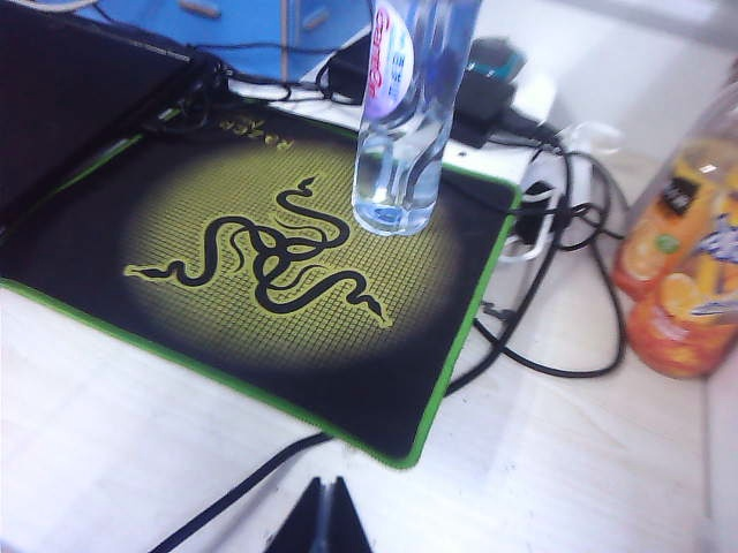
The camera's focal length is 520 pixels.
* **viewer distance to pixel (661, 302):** 37.0 centimeters.
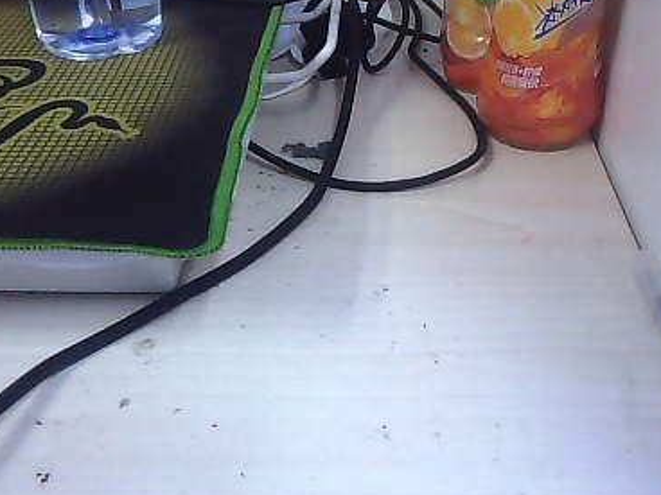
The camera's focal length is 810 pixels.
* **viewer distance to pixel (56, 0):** 36.8 centimeters.
